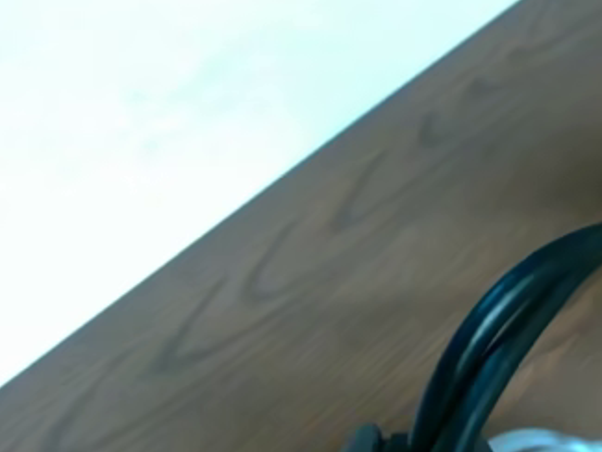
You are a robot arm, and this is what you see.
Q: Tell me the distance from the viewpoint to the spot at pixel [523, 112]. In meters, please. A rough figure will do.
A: It's 0.61 meters away.
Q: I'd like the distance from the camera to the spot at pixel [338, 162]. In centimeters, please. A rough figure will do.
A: It's 65 centimeters away.
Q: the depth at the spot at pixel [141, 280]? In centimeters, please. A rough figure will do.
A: Depth: 62 centimeters.
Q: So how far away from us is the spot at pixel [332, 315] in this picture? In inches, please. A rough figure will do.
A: Roughly 21 inches from the viewpoint.
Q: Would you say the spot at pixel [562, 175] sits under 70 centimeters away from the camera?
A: yes
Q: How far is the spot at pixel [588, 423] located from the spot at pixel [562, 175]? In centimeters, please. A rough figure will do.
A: About 24 centimeters, straight-line.
